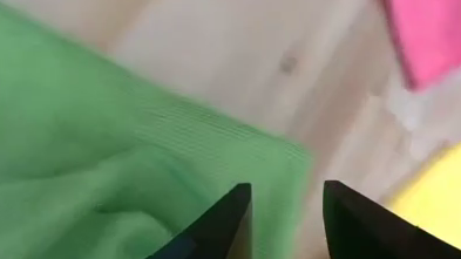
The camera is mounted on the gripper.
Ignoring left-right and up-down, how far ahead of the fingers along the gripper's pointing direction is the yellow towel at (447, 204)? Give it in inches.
5.5

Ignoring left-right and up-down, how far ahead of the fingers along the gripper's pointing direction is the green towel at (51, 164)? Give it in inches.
1.4

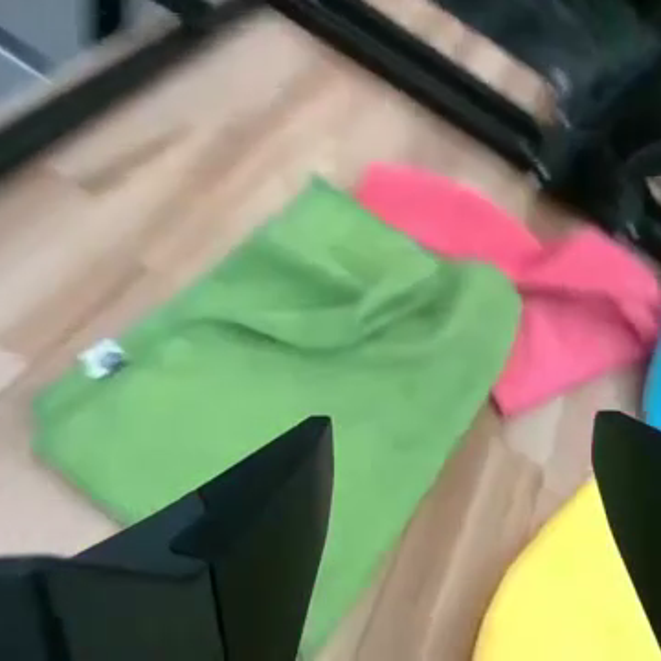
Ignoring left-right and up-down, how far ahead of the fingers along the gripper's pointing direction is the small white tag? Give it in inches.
8.3

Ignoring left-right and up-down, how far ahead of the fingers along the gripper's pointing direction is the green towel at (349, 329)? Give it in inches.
11.4

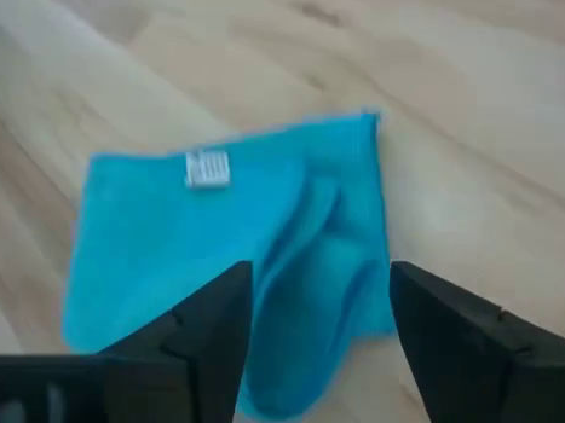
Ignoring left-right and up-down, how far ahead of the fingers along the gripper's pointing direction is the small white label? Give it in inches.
3.1

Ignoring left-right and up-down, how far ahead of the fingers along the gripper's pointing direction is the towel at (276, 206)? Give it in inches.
2.3

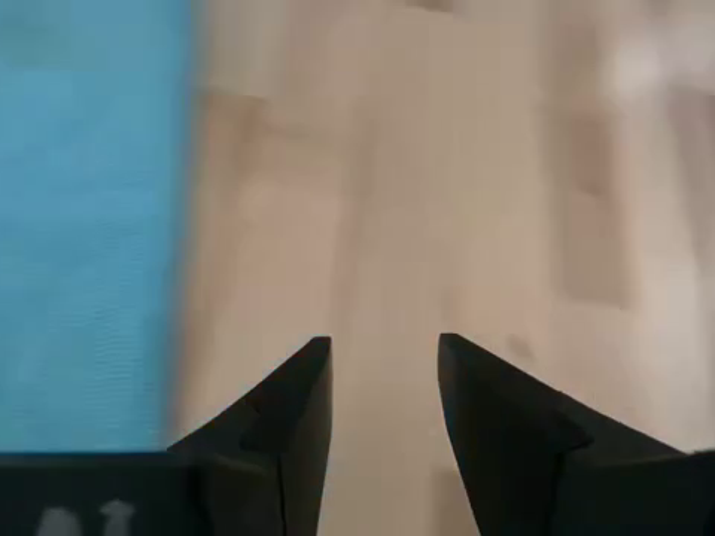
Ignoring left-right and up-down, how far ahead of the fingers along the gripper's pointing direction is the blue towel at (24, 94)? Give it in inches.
4.6

